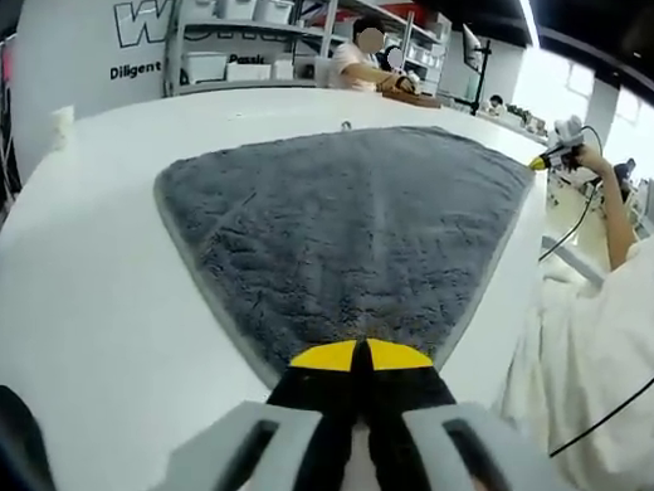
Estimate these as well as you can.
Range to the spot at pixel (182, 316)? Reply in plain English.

In camera coordinates, the spot at pixel (182, 316) has a depth of 12.7 centimeters.

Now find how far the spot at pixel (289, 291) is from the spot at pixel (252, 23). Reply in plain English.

The vector from the spot at pixel (252, 23) to the spot at pixel (289, 291) has a length of 240.6 centimeters.

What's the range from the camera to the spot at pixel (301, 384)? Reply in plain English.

The spot at pixel (301, 384) is at a depth of 8.4 centimeters.

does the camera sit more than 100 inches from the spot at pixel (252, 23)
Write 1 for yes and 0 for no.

0

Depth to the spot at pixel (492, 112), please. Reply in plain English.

From where the picture was taken, the spot at pixel (492, 112) is about 275.0 centimeters away.

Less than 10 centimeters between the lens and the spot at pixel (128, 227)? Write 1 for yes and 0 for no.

0

